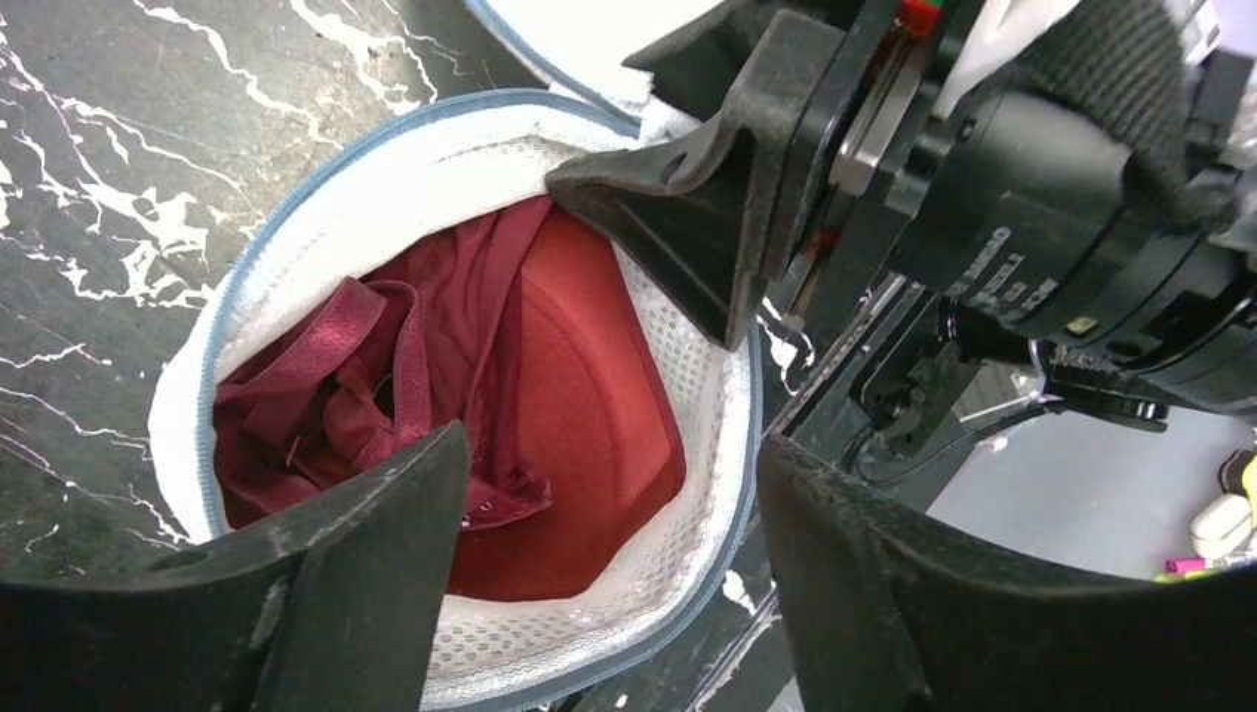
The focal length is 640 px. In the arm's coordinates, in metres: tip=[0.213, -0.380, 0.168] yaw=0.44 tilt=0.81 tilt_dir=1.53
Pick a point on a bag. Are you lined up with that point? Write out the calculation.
Bag: pixel (451, 163)
Spot straight below the gripper: (520, 384)
Offset right in the picture ≈ -0.022 m
Offset up in the picture ≈ 0.068 m
Picture right, in the arm's axes = (cos(yaw), sin(yaw)) = (cos(0.44), sin(0.44)) = (0.905, 0.426)
Picture up, in the arm's axes = (-sin(yaw), cos(yaw)) = (-0.426, 0.905)
Move = offset right × picture right + offset up × picture up = -0.022 × (0.905, 0.426) + 0.068 × (-0.426, 0.905) = (-0.049, 0.052) m
Target = tip + move = (0.213, -0.380) + (-0.049, 0.052) = (0.164, -0.328) m
Distance to move = √((-0.049)² + 0.052²) = 0.071 m
Lined up (within 0.02 m)? 0.071 ≥ 0.02, so no
